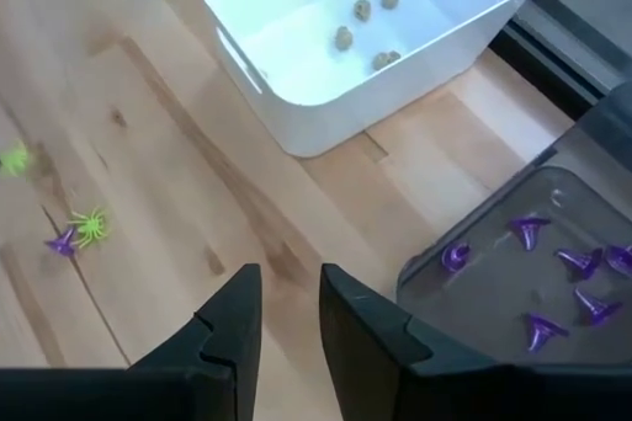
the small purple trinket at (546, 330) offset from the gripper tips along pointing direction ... 10.8 cm
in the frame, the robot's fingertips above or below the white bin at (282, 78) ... Below
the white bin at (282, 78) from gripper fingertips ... 24.3 cm
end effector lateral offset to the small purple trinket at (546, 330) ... Right: 16.5 cm
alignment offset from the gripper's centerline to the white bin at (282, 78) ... Right: 0.7 cm / up: 4.9 cm
